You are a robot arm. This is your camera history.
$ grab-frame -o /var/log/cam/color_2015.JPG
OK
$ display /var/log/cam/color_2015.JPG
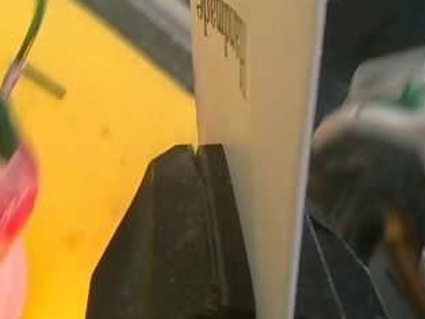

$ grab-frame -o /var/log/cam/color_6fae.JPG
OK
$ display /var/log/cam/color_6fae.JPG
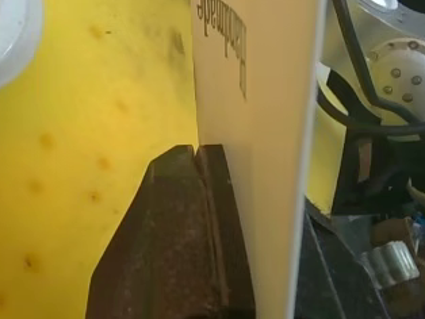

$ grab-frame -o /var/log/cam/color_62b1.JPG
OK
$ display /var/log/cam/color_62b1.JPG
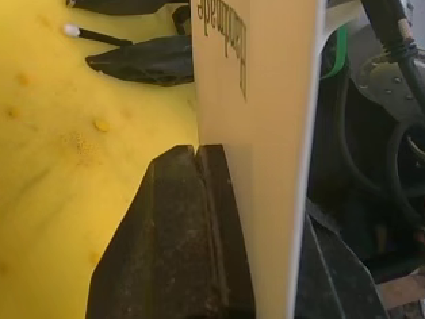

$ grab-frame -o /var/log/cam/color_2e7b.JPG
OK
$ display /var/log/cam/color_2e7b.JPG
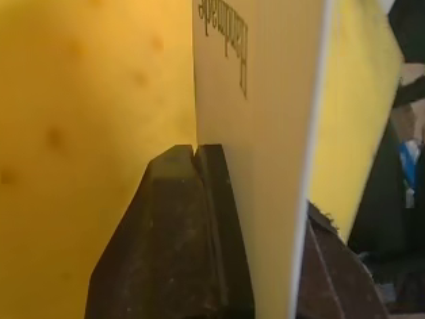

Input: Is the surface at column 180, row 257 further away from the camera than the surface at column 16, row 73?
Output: no
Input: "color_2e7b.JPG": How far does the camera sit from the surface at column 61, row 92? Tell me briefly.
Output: 116 mm.
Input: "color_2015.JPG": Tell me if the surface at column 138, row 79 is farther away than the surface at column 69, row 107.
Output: yes
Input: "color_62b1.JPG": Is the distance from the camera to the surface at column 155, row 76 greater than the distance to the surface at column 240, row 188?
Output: yes
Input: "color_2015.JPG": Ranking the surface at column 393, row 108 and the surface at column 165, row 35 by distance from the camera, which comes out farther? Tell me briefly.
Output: That would be the surface at column 165, row 35.
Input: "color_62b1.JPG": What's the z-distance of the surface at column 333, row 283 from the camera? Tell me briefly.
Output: I'd say 66 mm.
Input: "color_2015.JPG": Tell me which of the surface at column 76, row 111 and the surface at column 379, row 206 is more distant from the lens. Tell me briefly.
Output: The more distant is the surface at column 76, row 111.
